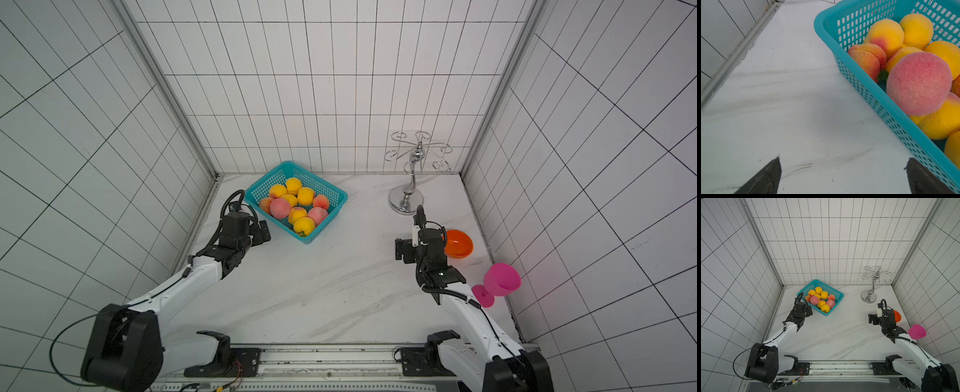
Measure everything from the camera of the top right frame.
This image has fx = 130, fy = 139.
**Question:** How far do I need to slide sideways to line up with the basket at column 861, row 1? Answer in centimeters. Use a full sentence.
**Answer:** In the left-right direction, the basket at column 861, row 1 is displaced from the claw by 3.5 centimeters right.

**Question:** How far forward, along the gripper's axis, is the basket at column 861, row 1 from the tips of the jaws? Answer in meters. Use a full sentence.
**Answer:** Counting only the direction the gripper points, the basket at column 861, row 1 is ahead of the jaw tips by 0.202 meters.

